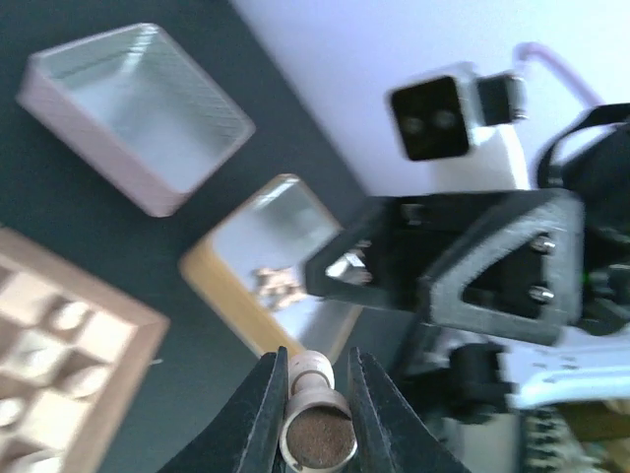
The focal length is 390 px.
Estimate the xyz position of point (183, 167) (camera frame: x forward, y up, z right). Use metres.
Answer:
(0.453, 0.085, -0.157)

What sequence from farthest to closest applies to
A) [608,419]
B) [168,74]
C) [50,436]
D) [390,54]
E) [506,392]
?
1. [608,419]
2. [390,54]
3. [168,74]
4. [506,392]
5. [50,436]

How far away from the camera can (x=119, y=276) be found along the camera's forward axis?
0.349m

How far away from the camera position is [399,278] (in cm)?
22.0

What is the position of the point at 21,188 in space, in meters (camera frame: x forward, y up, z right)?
(0.323, 0.043, -0.251)

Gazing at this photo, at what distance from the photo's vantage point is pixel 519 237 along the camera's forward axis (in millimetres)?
148

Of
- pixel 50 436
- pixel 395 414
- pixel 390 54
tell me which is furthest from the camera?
pixel 390 54

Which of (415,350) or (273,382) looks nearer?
(273,382)

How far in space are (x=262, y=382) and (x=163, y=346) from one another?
0.313 meters

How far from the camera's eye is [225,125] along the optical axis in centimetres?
50.6

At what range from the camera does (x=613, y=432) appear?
2.625 meters

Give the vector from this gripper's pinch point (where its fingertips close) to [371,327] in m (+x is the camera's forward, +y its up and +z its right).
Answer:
(0.473, -0.097, 0.080)

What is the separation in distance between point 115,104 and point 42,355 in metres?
0.283

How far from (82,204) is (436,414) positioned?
0.473 m

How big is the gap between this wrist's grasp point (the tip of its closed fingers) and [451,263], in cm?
6.5

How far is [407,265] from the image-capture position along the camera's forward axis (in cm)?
22.4

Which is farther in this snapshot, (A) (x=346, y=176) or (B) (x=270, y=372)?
(A) (x=346, y=176)

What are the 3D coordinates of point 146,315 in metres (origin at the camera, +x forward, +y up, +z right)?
(0.326, -0.065, -0.145)

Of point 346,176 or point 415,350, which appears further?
point 346,176

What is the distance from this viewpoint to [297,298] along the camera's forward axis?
18.54 inches

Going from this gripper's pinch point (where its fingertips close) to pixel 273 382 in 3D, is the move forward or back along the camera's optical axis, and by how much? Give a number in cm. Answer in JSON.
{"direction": "back", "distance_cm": 2.2}

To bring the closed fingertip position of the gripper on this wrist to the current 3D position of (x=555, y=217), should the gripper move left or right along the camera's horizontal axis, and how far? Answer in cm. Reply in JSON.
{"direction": "right", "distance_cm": 9.6}

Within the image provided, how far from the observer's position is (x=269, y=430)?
0.062 m

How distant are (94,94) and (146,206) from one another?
0.462ft

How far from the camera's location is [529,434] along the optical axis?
0.731 metres

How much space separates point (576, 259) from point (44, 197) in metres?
0.391

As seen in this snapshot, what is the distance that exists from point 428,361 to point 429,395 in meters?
0.115
